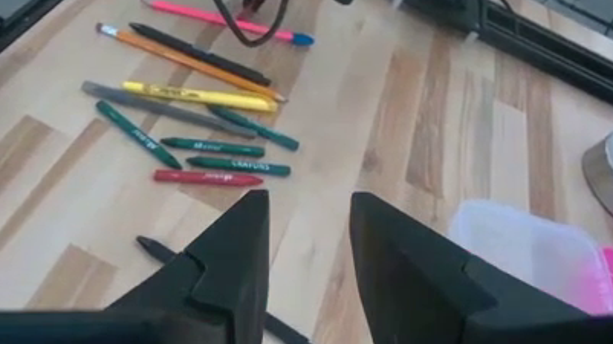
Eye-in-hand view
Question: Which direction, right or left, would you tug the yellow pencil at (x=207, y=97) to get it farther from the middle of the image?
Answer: left

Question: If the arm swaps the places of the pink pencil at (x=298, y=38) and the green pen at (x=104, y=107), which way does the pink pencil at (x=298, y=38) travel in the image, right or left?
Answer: left

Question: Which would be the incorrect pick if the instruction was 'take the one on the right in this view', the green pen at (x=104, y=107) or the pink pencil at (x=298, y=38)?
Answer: the green pen

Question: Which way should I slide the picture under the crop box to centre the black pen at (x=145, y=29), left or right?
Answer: right

